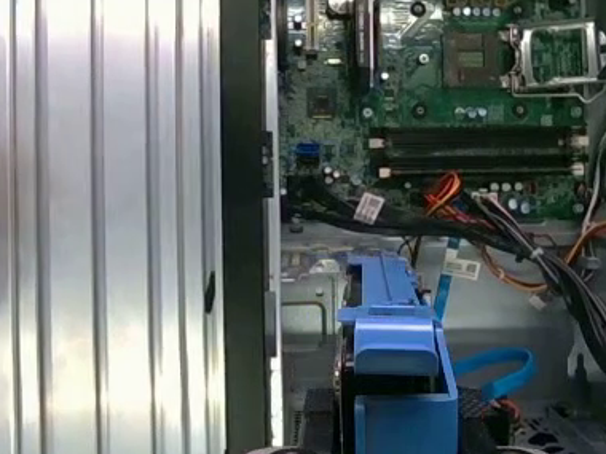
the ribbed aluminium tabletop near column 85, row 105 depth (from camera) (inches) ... 18.5
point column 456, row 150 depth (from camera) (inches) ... 17.6
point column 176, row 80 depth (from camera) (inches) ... 18.4
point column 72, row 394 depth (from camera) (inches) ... 19.0
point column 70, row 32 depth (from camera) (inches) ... 18.3
